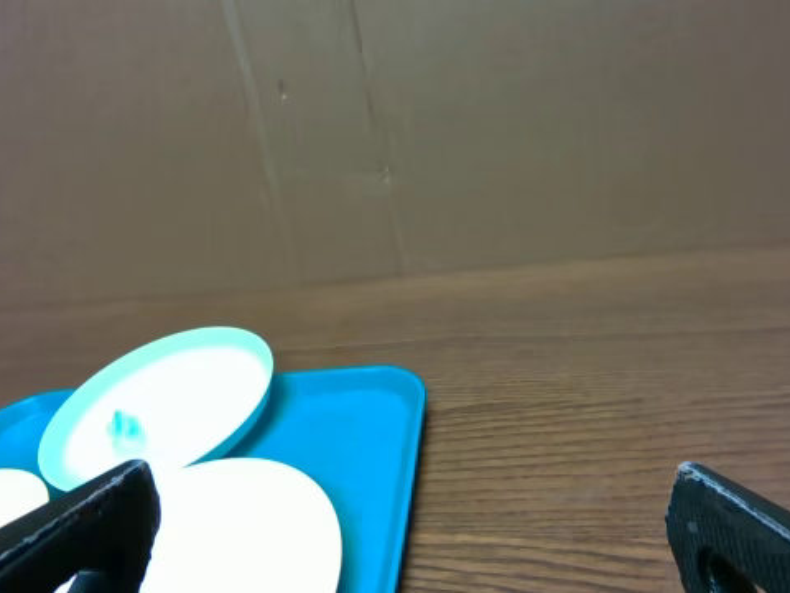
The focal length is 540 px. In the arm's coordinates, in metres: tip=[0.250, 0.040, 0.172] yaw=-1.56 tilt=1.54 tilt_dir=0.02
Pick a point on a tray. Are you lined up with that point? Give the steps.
Tray: pixel (381, 445)
Where the gripper would land if it went straight down: below the picture
Gap right in the picture ≈ -0.055 m
Gap up in the picture ≈ 0.222 m
Picture right, in the arm's axes = (cos(yaw), sin(yaw)) = (cos(-1.56), sin(-1.56)) = (0.011, -1.000)
Picture up, in the arm's axes = (-sin(yaw), cos(yaw)) = (1.000, 0.011)
Move = gap right · picture right + gap up · picture up = -0.055 · (0.011, -1.000) + 0.222 · (1.000, 0.011) = (0.221, 0.057) m
New position = tip + move = (0.250, 0.040) + (0.221, 0.057) = (0.471, 0.097) m
Distance to move = √(0.221² + 0.057²) = 0.228 m
Lined up (within 0.02 m)? 0.228 ≥ 0.02, so no
